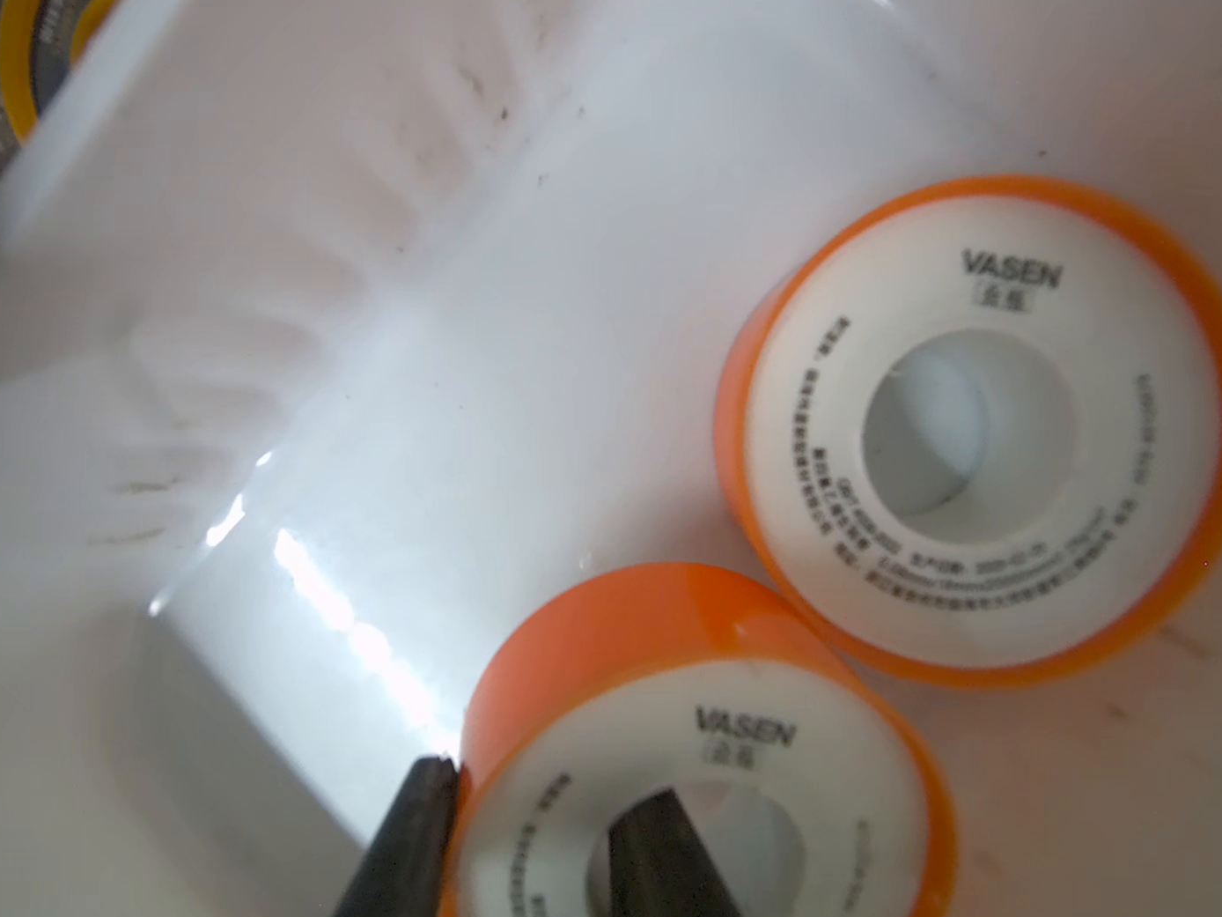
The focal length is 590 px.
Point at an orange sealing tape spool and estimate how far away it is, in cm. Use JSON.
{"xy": [986, 416], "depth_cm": 10.8}
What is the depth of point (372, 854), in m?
0.072
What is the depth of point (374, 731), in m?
0.133
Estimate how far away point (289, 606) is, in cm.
13.4
